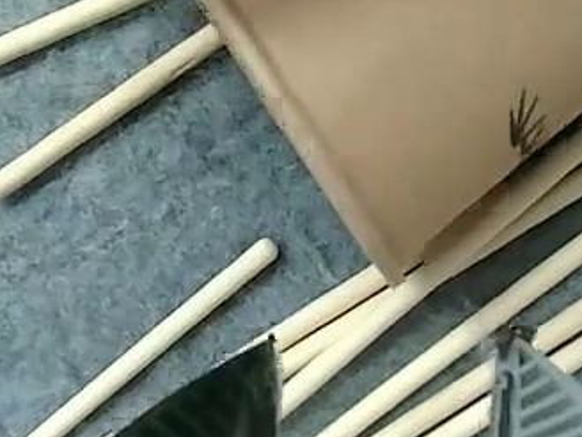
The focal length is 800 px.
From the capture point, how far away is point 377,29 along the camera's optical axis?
10.8 centimetres

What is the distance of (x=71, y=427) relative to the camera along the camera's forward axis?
0.634 ft

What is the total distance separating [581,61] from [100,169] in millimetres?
112

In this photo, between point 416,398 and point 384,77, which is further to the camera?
point 416,398

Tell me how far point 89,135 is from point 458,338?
95mm

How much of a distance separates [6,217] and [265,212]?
6.3 cm

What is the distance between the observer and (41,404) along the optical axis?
0.197 meters

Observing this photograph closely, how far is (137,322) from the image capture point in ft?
0.625

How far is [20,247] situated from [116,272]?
0.080ft

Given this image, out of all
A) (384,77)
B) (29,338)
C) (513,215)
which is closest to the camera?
(384,77)

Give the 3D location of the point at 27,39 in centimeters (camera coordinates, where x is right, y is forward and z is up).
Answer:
(-5.9, 18.2, 4.0)

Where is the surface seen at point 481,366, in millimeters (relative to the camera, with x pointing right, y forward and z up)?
(42, 176, -33)

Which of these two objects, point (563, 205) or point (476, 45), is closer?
point (476, 45)

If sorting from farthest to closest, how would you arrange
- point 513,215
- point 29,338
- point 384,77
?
point 29,338, point 513,215, point 384,77

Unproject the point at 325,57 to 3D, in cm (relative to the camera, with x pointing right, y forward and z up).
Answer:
(0.5, 10.8, 2.1)

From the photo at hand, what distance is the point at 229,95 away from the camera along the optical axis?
18.1 centimetres

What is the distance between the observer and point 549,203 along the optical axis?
16.7cm

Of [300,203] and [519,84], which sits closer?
[519,84]

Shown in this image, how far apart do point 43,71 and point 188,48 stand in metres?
0.037

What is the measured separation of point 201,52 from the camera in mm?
177

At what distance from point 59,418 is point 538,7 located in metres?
0.143

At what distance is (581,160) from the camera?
0.164 m

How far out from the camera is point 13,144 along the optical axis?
19.1 centimetres
